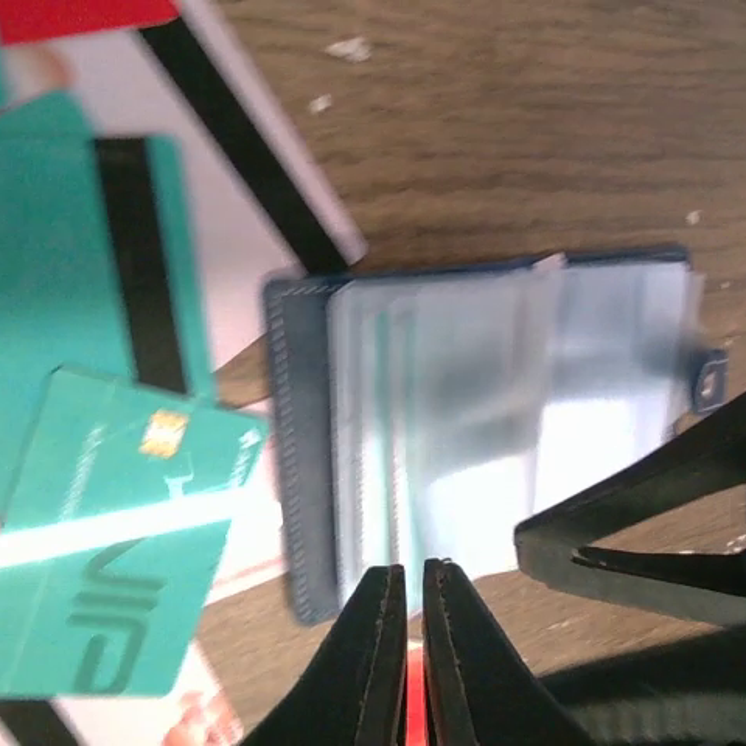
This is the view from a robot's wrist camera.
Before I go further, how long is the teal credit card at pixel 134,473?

Approx. 8.6 centimeters.

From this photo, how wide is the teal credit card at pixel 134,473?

Approx. 5.4 centimeters.

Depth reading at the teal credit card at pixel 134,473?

Approx. 15.3 centimeters.

